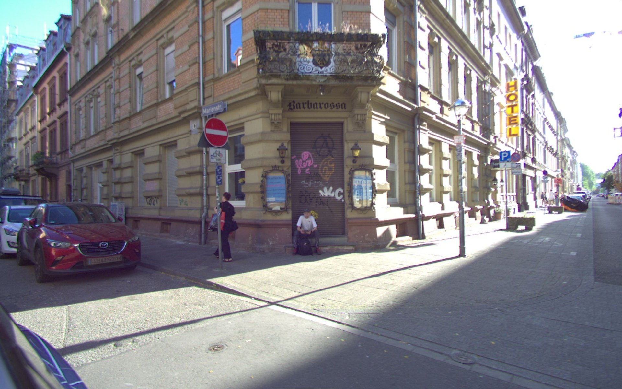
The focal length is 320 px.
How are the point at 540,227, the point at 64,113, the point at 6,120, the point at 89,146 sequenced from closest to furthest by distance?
the point at 540,227, the point at 89,146, the point at 64,113, the point at 6,120

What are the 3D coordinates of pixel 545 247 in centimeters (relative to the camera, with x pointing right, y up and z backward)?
(623, -138, -843)

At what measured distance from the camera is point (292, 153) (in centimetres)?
890

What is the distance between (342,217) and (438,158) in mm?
5981

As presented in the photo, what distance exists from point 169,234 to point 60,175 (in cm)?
1788

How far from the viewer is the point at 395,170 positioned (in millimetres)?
10644

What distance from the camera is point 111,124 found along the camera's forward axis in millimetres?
16739

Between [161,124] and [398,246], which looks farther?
[161,124]

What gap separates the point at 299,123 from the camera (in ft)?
29.4

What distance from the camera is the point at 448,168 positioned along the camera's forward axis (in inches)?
508

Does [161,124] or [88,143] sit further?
[88,143]

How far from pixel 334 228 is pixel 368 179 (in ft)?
5.30

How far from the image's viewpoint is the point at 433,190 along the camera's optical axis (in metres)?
12.8

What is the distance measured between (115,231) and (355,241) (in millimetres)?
5519

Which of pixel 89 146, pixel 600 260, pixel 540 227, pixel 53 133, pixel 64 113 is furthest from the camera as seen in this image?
pixel 53 133

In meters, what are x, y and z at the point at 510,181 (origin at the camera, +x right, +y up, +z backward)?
(15.03, 0.89, -23.79)

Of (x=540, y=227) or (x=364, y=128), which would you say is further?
(x=540, y=227)

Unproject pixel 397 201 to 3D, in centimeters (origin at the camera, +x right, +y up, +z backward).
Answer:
(298, -26, -1053)

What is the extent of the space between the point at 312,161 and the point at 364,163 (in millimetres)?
1414

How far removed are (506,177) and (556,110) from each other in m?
43.4

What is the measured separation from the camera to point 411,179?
1062cm

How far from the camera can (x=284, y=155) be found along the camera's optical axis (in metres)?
8.54

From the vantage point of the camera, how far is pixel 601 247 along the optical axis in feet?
28.0
